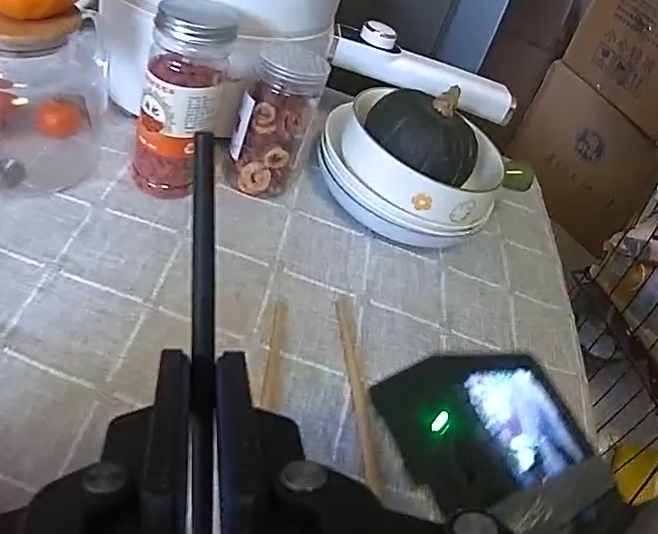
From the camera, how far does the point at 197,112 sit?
1.223 feet

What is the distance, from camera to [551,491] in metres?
0.14

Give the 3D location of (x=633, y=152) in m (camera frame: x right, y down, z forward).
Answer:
(0.635, -0.214, 1.006)

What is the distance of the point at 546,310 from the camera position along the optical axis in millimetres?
495

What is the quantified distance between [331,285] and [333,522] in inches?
13.66

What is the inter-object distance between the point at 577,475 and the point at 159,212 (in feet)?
1.12

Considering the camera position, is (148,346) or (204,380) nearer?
(204,380)

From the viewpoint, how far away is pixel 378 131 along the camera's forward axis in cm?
43.7

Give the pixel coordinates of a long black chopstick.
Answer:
(200,237)

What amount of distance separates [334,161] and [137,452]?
0.40 m

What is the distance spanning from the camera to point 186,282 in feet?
1.21

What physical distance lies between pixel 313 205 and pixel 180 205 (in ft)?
0.38

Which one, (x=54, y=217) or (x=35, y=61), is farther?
(x=54, y=217)

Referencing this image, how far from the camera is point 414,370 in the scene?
165 millimetres

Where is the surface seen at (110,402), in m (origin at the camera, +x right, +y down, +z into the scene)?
(-0.118, 0.077, 0.287)

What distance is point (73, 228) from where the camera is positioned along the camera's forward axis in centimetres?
36.3

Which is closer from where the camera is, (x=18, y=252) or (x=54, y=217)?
(x=18, y=252)

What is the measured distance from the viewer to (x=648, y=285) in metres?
0.56
